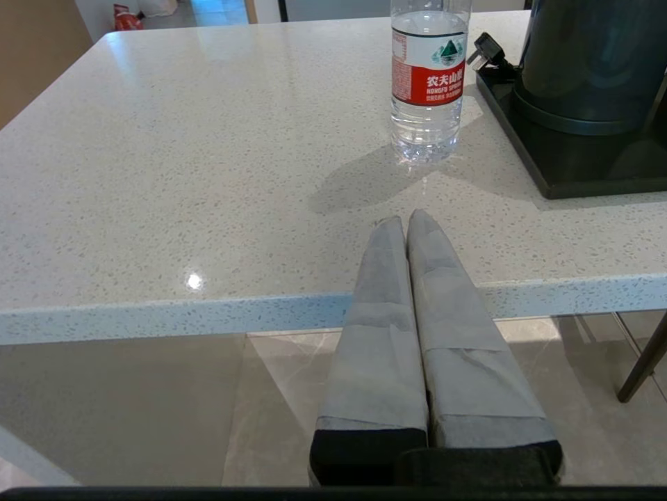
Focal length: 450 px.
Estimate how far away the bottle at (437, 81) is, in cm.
38.0
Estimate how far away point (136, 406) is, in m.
0.68
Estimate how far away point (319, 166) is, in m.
0.44
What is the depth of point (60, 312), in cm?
33.1
